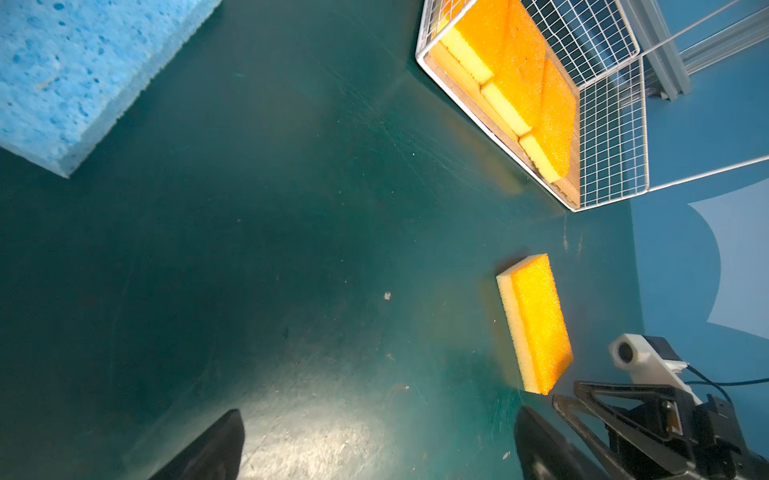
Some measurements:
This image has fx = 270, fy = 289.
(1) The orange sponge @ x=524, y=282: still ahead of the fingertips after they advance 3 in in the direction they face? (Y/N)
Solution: Y
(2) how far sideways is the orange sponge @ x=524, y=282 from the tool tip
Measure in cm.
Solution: right 13.5
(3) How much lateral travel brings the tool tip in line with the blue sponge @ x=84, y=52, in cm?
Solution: left 11.5
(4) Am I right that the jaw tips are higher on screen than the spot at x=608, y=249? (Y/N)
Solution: N
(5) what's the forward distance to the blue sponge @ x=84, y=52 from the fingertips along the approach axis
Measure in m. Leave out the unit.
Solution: 0.064
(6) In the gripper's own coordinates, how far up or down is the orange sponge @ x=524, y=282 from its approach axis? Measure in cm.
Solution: down 5.0
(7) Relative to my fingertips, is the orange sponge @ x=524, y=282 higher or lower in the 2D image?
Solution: higher
